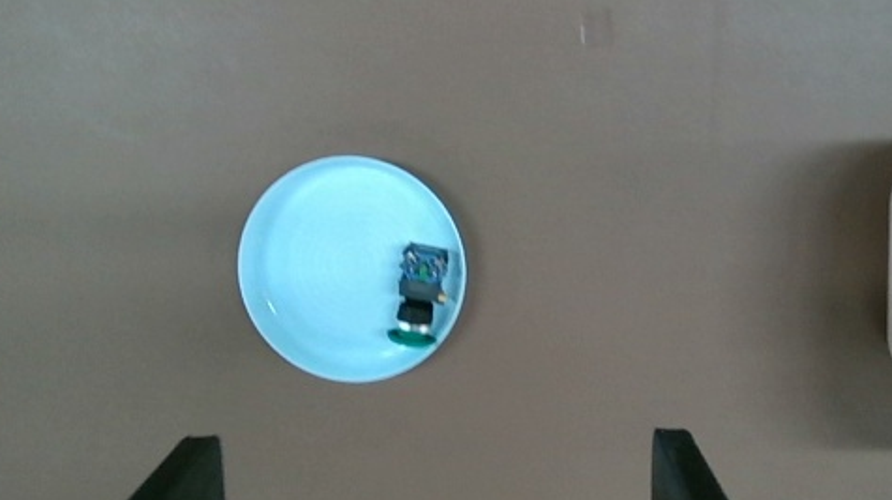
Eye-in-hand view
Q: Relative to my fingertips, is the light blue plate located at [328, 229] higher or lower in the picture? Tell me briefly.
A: The light blue plate located at [328, 229] is higher in the picture.
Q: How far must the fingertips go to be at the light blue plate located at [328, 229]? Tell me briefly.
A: About 44.6 centimeters straight-line.
